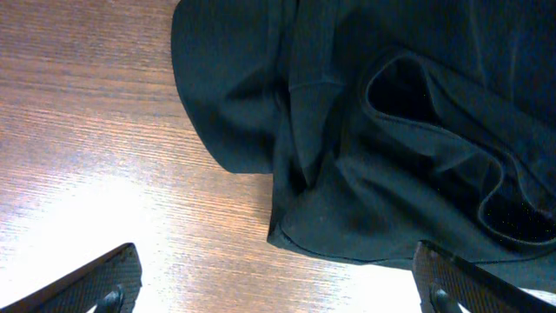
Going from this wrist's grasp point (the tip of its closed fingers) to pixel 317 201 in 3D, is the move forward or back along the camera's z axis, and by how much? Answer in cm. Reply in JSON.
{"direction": "forward", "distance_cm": 6.6}

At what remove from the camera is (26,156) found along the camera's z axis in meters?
0.20

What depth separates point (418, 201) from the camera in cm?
15.9

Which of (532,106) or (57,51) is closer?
(532,106)

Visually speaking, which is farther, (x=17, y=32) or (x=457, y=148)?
(x=17, y=32)

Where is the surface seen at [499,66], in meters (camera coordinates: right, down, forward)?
(0.117, -0.048, 0.149)

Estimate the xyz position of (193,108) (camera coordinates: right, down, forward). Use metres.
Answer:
(-0.054, -0.031, 0.177)

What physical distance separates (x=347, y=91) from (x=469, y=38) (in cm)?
6.7

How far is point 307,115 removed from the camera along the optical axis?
15.9cm

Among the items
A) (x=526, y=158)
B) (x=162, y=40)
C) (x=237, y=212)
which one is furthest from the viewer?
(x=237, y=212)

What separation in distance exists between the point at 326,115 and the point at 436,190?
0.08 m

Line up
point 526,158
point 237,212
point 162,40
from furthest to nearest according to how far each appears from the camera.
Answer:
point 237,212
point 162,40
point 526,158

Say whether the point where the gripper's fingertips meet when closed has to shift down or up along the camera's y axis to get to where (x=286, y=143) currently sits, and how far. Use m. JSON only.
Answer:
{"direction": "up", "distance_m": 0.042}

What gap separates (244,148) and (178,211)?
0.08 meters

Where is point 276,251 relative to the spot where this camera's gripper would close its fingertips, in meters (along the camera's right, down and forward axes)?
(-0.001, 0.037, 0.116)

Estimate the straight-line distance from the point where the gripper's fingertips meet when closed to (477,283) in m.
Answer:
0.06

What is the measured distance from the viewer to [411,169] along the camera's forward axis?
16.3 centimetres

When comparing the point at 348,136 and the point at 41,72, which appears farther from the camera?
the point at 41,72

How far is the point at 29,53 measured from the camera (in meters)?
0.19

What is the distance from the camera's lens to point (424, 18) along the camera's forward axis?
0.15 meters

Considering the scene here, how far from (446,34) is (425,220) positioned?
0.10 metres

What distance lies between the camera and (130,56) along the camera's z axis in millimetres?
185

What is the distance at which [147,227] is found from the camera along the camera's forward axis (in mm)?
212

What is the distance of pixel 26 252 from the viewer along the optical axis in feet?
0.73

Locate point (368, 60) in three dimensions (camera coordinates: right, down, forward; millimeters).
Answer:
(48, -52, 151)

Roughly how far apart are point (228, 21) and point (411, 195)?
0.14 meters

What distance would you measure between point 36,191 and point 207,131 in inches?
5.78
